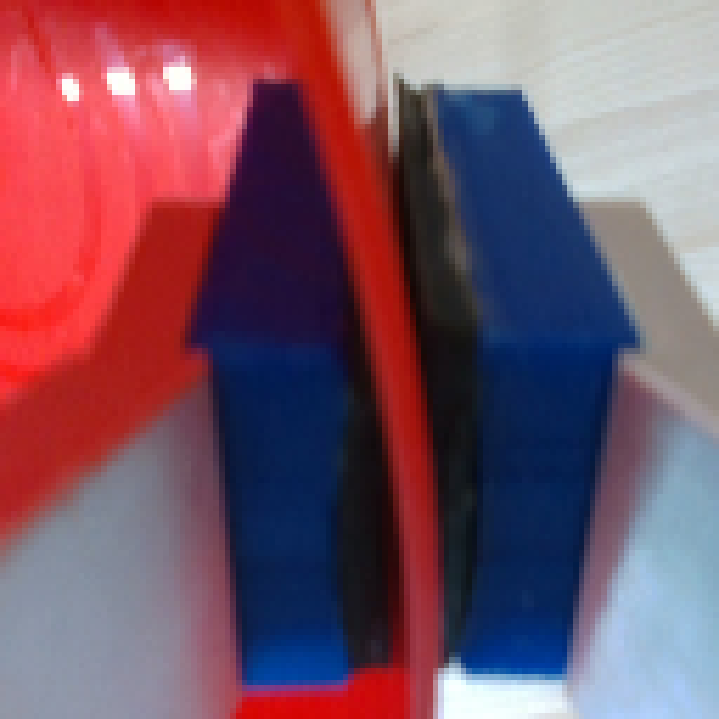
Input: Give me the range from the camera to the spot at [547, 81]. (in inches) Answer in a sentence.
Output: The spot at [547, 81] has a depth from the camera of 8 inches.
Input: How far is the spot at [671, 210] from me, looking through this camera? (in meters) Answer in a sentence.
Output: The spot at [671, 210] is at a depth of 0.22 meters.
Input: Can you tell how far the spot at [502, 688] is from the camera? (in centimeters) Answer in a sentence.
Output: Measured from the camera, the spot at [502, 688] is 29 centimeters away.
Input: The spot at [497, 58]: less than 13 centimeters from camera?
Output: no
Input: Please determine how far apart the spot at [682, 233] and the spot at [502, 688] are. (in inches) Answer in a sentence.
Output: A straight line from the spot at [682, 233] to the spot at [502, 688] would be 6 inches long.
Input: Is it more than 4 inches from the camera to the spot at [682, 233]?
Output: yes
